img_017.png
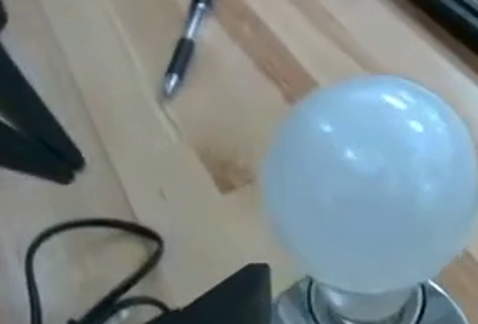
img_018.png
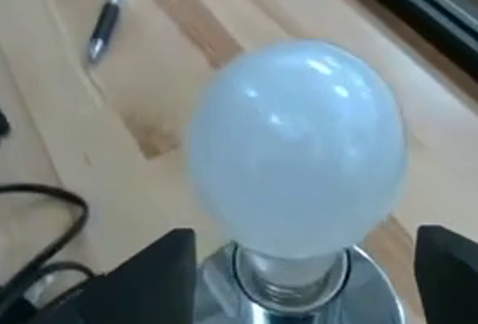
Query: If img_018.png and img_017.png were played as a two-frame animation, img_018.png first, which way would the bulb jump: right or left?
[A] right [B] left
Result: A
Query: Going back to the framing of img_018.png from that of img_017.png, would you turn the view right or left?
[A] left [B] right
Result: B
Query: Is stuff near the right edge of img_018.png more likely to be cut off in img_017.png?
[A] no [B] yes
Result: B
